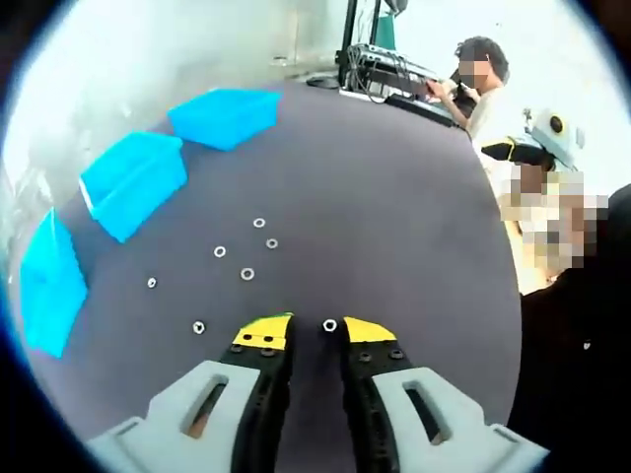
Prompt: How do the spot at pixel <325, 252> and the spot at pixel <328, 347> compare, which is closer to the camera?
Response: The spot at pixel <328, 347>.

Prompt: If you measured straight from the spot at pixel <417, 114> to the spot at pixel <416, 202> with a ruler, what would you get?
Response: 39.1 centimetres.

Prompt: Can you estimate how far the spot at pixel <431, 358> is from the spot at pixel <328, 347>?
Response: 7.4 centimetres.

